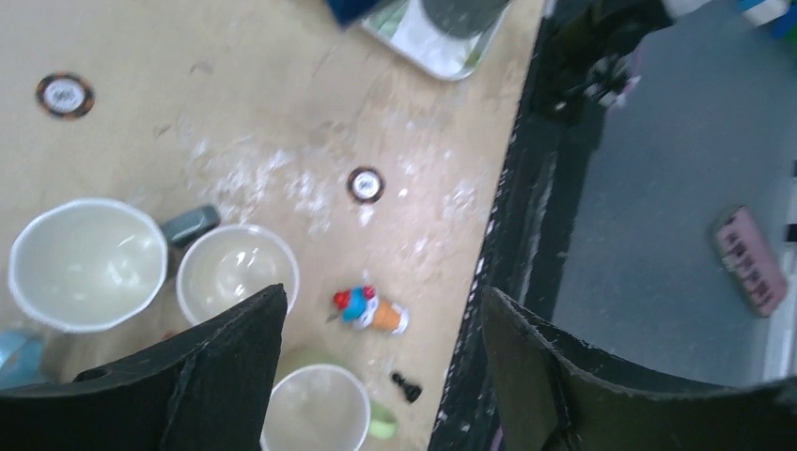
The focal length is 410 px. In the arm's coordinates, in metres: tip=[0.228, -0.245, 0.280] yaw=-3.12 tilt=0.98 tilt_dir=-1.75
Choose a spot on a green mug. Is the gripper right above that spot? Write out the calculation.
Green mug: at (324, 415)
Spot straight below the gripper: (317, 279)
Error right in the image ~ 0.007 m
Error up in the image ~ -0.122 m
Image right, in the arm's axes = (cos(yaw), sin(yaw)) = (cos(-3.12), sin(-3.12)) = (-1.000, -0.022)
Image up, in the arm's axes = (-sin(yaw), cos(yaw)) = (0.022, -1.000)
Move = error right * image right + error up * image up = 0.007 * (-1.000, -0.022) + (-0.122) * (0.022, -1.000) = (-0.010, 0.122) m
Goal = tip + move = (0.228, -0.245) + (-0.010, 0.122) = (0.218, -0.123) m
Length of the move = sqrt((-0.010)**2 + 0.122**2) = 0.122 m
Lined up (within 0.02 m)? 0.122 >= 0.02, so no
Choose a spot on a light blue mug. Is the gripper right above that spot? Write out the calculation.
Light blue mug: at (21, 343)
Spot straight below the gripper: (317, 279)
Error right in the image ~ -0.190 m
Error up in the image ~ -0.038 m
Image right, in the arm's axes = (cos(yaw), sin(yaw)) = (cos(-3.12), sin(-3.12)) = (-1.000, -0.022)
Image up, in the arm's axes = (-sin(yaw), cos(yaw)) = (0.022, -1.000)
Move = error right * image right + error up * image up = -0.190 * (-1.000, -0.022) + (-0.038) * (0.022, -1.000) = (0.189, 0.042) m
Goal = tip + move = (0.228, -0.245) + (0.189, 0.042) = (0.417, -0.203) m
Length of the move = sqrt(0.189**2 + 0.042**2) = 0.194 m
Lined up (within 0.02 m)? 0.194 >= 0.02, so no
